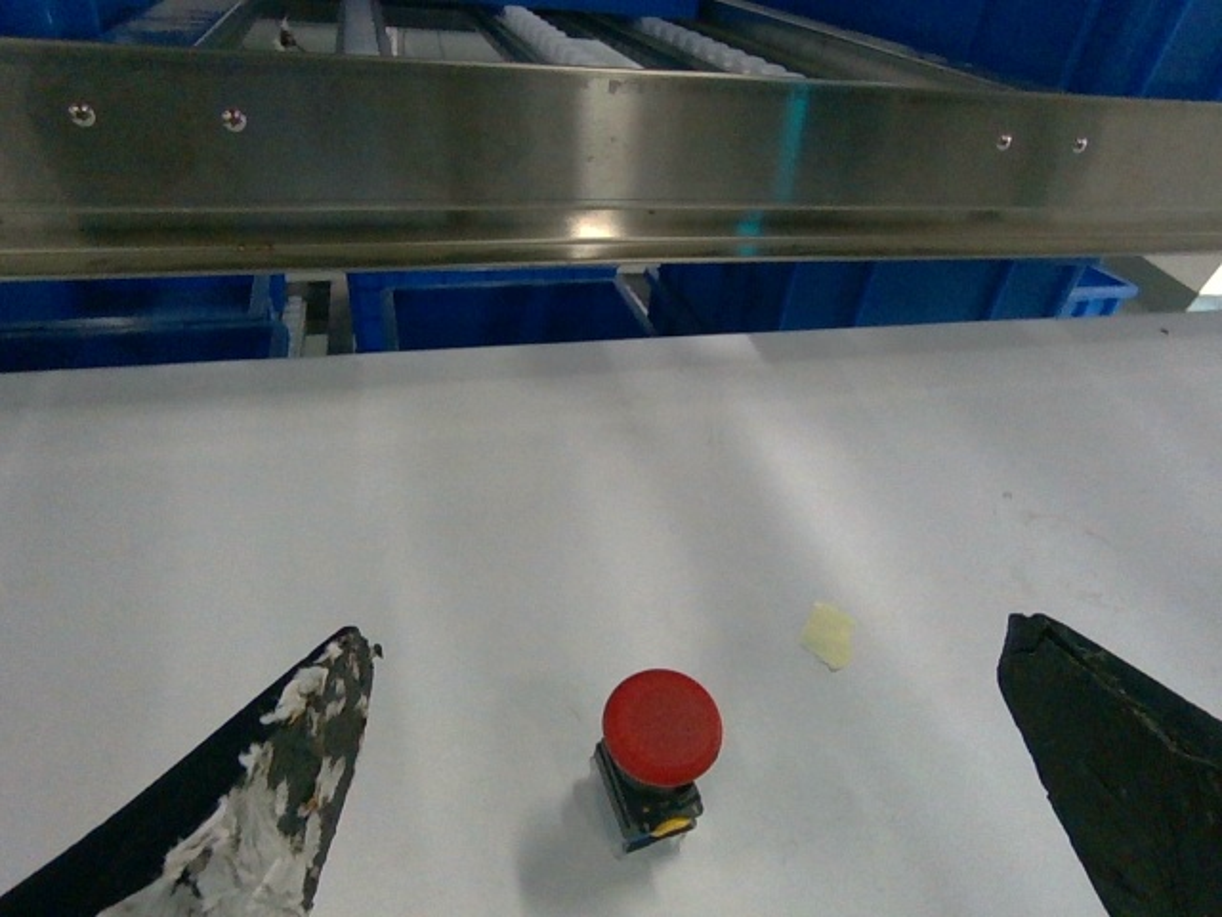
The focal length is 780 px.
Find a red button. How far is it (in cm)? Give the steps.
Pixel: (659, 717)
Opposite edges: (662, 669), (662, 788)
Span in the image = 788 − 669 = 119 px
True span ≈ 3.7 cm
Distance from the camera = focal length × true span / span in the image = 780 × 3.7 / 119 = 24.3 cm
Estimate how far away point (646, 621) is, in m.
0.356
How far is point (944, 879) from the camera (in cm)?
29.1
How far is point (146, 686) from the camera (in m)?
0.303
